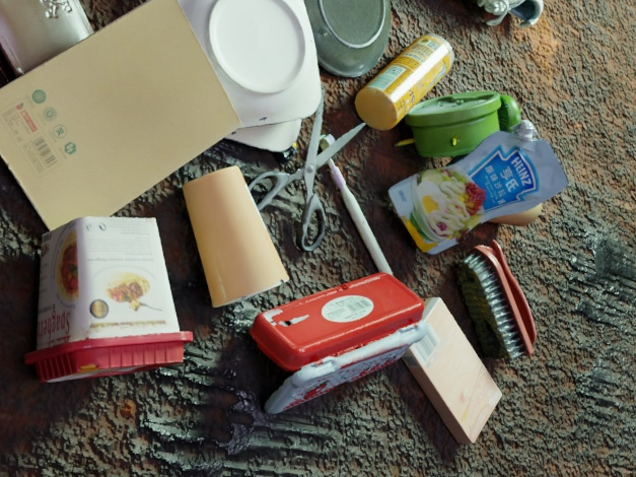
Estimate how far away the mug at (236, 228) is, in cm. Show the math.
Edge pixels: (208, 173), (254, 295)
Physical size across the view ≈ 12.6 cm
Apparent size = √((254 − 208)² + (295 − 173)²) = 130 px
Focal length ≈ 930 px
Distance = focal length × physical size / apparent size = 930 × 12.6 / 130 = 90.1 cm
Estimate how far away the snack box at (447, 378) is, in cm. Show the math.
Edge pixels: (425, 300), (494, 409)
Physical size across the view ≈ 15.2 cm
Apparent size = √((494 − 425)² + (409 − 300)²) = 129 px
Distance = focal length × physical size / apparent size = 930 × 15.2 / 129 = 109.6 cm
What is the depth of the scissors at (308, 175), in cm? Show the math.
Edge pixels: (323, 93), (249, 191)
Physical size across the view ≈ 13.1 cm
Apparent size = √((323 − 249)² + (191 − 93)²) = 123 px
Distance = focal length × physical size / apparent size = 930 × 13.1 / 123 = 99.0 cm
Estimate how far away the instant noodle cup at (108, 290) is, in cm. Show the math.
Edge pixels: (36, 335), (192, 335)
Physical size across the view ≈ 13.0 cm
Apparent size = 192 − 36 = 156 px
Distance = focal length × physical size / apparent size = 930 × 13.0 / 156 = 77.5 cm
